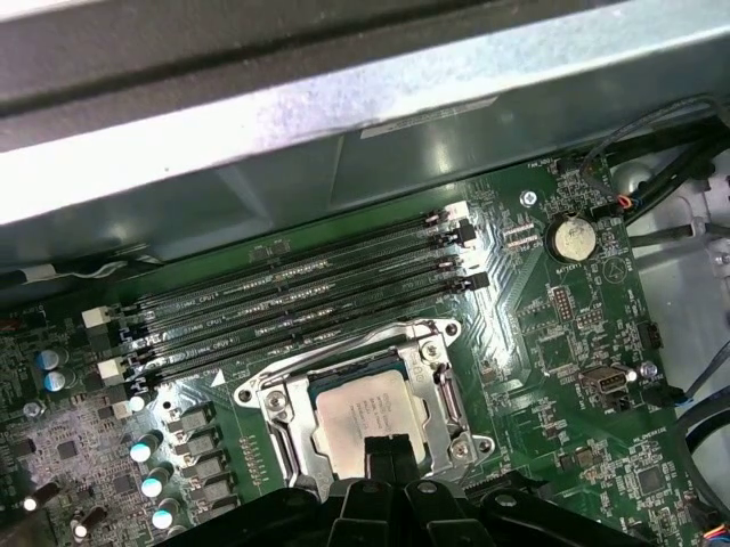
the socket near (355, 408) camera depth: 19.0 centimetres.
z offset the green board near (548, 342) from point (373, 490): 10.2 centimetres.
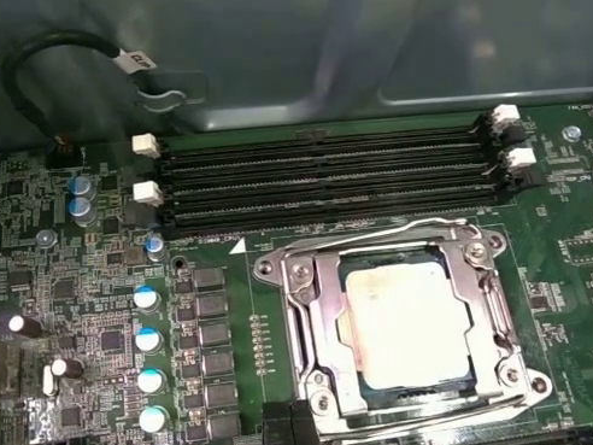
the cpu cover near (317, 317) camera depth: 17.3 centimetres.
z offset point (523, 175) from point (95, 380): 3.3 centimetres.
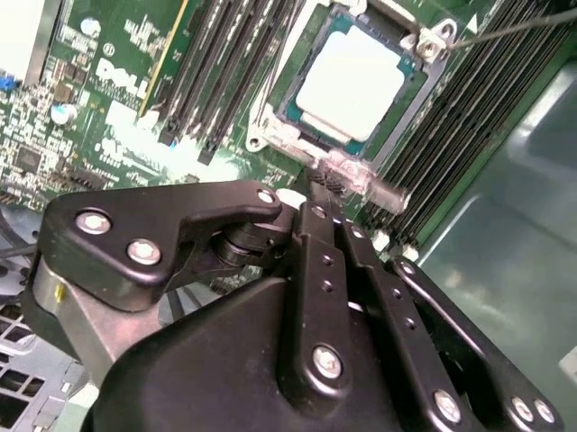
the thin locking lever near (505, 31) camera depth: 13.8 centimetres.
